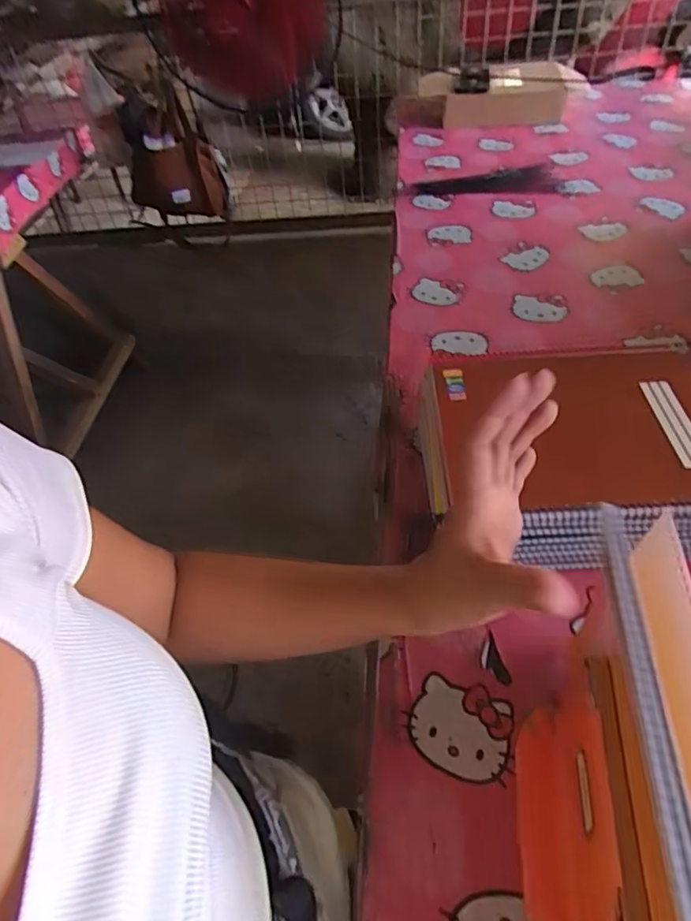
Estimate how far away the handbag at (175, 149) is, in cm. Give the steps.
Edge pixels: (164, 79), (165, 219)
Real size ~ 39.2 cm
Size in the image = sqrt((165 - 164)**2 + (219 - 79)**2) = 140 px
Focal length ~ 570 px
Distance = focal length * real size / size in the image = 570 * 39.2 / 140 = 159.6 cm
